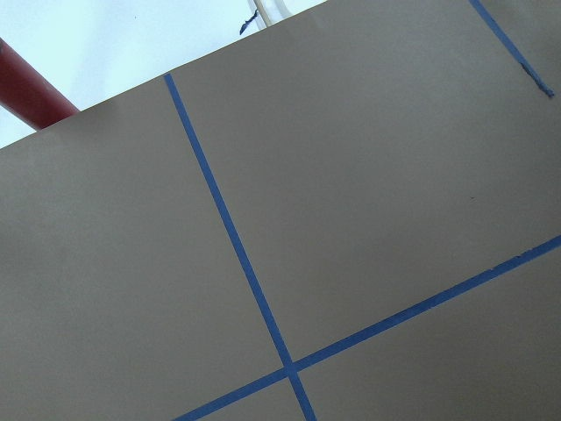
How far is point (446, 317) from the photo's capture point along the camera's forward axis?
41.8 centimetres

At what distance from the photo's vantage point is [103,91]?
2.169ft

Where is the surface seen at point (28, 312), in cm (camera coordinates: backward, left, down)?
(-46.7, 29.0, 11.5)

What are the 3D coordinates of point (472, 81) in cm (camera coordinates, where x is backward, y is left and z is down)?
(-49.1, -23.1, -15.9)

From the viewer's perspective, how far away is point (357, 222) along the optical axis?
0.456 metres

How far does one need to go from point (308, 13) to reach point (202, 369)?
462 millimetres

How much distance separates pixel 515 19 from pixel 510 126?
15.1 centimetres

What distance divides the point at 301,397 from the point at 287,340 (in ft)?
0.186

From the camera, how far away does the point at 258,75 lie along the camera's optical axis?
0.524m

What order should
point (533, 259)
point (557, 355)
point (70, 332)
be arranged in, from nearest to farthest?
point (557, 355), point (533, 259), point (70, 332)

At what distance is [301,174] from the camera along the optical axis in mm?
479

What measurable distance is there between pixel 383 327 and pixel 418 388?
0.216 feet

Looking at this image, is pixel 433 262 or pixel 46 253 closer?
pixel 433 262

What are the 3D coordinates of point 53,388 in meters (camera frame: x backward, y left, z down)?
(-0.440, 0.247, 0.190)

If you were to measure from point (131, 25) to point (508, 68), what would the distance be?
586 millimetres

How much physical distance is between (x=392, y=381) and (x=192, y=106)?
39.5 centimetres

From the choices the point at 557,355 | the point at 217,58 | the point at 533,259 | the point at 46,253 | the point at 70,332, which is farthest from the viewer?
the point at 217,58

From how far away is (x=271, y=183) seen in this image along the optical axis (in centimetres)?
48.1

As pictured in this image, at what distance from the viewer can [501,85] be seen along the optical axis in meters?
0.485

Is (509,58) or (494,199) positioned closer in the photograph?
(494,199)

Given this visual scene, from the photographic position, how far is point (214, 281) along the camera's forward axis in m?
0.455

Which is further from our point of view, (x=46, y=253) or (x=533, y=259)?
(x=46, y=253)

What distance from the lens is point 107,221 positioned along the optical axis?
489 mm
